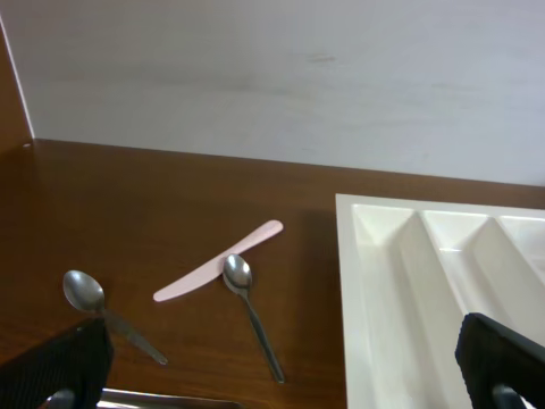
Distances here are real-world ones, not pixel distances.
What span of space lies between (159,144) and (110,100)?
107 mm

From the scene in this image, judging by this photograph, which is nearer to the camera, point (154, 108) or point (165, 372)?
point (165, 372)

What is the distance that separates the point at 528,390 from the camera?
0.222 ft

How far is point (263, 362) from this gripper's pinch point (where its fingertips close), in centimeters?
21.0

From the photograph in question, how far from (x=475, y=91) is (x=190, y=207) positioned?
440 mm

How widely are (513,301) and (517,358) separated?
12.37 inches

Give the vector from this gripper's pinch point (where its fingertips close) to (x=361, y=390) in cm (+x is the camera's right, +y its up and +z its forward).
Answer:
(5.0, -7.6, 11.9)

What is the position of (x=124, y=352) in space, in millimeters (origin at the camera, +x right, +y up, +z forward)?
(-116, -116, 292)

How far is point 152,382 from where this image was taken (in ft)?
0.884

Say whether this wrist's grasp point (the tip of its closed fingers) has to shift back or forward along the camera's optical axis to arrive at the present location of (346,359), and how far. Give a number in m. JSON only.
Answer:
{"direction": "forward", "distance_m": 0.136}

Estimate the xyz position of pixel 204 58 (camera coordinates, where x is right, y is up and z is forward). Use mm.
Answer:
(-104, 226, 575)

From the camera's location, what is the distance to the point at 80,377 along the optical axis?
0.084 m

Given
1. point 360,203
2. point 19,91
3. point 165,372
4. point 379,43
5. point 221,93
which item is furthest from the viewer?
point 19,91

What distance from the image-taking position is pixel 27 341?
299mm

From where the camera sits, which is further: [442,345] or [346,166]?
[346,166]

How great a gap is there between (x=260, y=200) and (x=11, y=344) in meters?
0.307

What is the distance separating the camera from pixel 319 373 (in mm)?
278

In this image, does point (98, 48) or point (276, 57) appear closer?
point (276, 57)

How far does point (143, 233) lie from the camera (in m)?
0.434

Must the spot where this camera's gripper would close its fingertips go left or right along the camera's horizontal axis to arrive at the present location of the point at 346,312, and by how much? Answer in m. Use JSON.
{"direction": "right", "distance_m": 0.051}

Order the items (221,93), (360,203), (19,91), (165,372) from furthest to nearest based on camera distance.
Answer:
1. (19,91)
2. (221,93)
3. (360,203)
4. (165,372)

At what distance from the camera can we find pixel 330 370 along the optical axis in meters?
0.279

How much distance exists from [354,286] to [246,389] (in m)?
0.111

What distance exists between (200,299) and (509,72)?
51.5cm

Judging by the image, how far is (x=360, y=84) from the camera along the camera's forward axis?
551 mm

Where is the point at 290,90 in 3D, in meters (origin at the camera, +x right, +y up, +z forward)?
(0.028, 0.178, 0.573)

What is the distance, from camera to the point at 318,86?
563 mm
